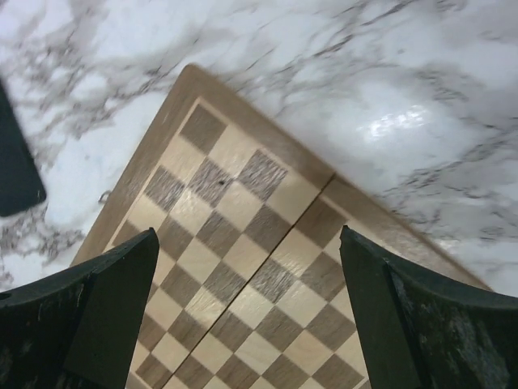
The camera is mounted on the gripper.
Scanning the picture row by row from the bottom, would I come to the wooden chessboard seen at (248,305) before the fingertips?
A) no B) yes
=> B
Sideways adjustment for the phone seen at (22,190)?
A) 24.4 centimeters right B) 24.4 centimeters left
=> B
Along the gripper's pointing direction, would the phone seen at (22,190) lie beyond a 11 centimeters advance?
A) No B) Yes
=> B
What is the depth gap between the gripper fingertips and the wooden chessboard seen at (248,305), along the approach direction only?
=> 1.9 centimeters
